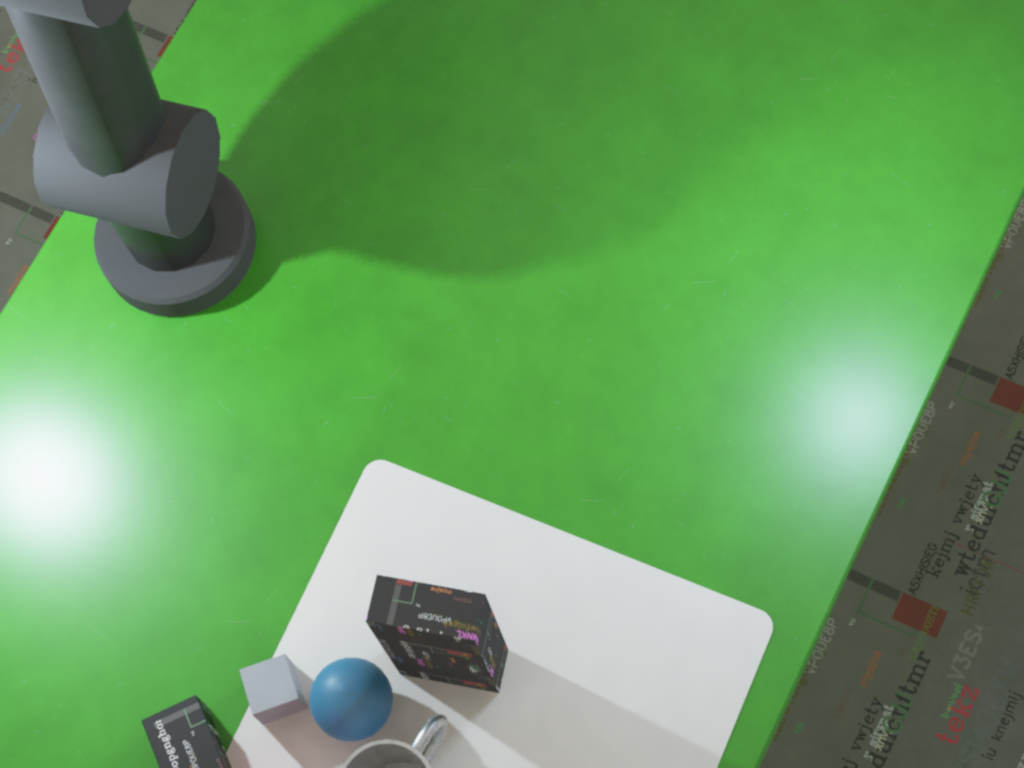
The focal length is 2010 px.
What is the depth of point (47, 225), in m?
2.796
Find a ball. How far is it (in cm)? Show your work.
Position in the image: (351, 699)
Opposite edges: (332, 736), (369, 662)
Size in pixels = sqrt((369 - 332)^2 + (736 - 662)^2) = 83 px
Physical size ≈ 6.4 cm
Depth = focal length * physical size / size in pixels = 2010 * 6.4 / 83 = 155.0 cm
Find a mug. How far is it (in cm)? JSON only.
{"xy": [401, 751], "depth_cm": 156.0}
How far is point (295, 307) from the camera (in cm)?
176.8
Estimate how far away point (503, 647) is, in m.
1.605
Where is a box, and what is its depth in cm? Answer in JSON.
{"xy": [438, 633], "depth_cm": 146.8}
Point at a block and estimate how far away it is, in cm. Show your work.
Position in the image: (273, 689)
Opposite edges: (264, 661), (282, 717)
Size in pixels = sqrt((282 - 264)^2 + (717 - 661)^2) = 59 px
Physical size ≈ 4.8 cm
Depth = focal length * physical size / size in pixels = 2010 * 4.8 / 59 = 163.5 cm
